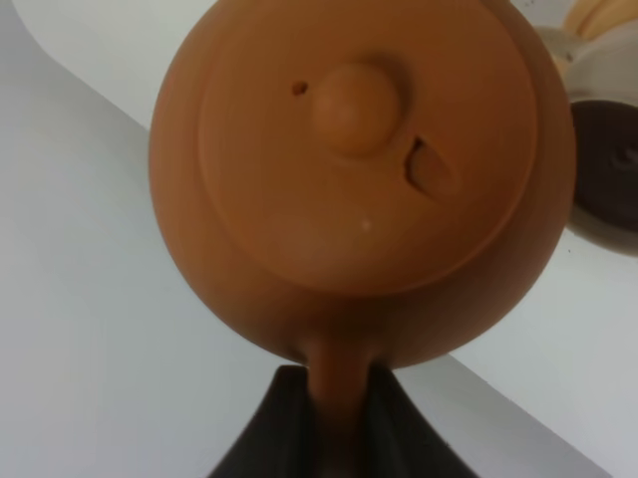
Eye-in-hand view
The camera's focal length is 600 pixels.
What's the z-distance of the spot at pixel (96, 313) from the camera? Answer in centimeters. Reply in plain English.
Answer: It's 58.2 centimetres away.
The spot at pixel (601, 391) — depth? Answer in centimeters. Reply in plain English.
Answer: Roughly 37.4 centimetres from the viewpoint.
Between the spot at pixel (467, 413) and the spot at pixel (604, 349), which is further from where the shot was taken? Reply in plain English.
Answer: The spot at pixel (467, 413) is farther.
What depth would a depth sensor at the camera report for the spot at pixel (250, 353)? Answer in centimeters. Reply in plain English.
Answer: 57.5 centimetres, roughly.
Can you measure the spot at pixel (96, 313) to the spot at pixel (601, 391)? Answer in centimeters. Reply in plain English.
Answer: It comes to 43.8 centimetres.
